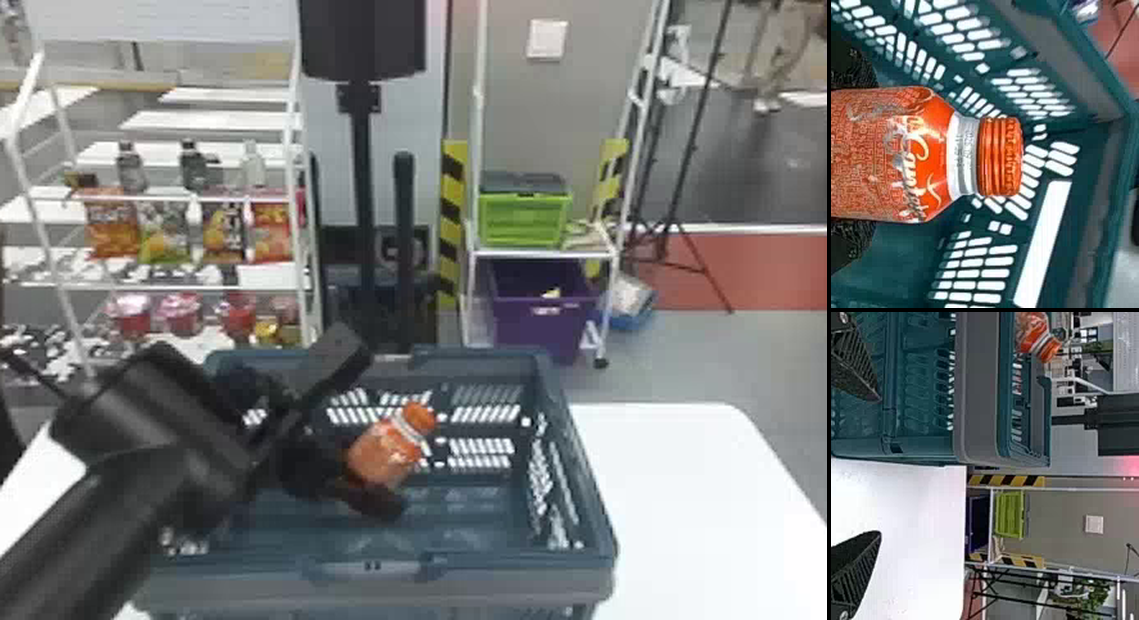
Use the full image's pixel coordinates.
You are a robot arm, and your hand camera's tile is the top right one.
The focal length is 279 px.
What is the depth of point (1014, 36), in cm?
23.7
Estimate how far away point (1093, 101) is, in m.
0.279
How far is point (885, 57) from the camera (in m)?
0.349
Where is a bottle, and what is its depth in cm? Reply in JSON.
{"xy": [849, 154], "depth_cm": 12.2}
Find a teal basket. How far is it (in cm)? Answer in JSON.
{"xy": [1106, 255], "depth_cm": 23.9}
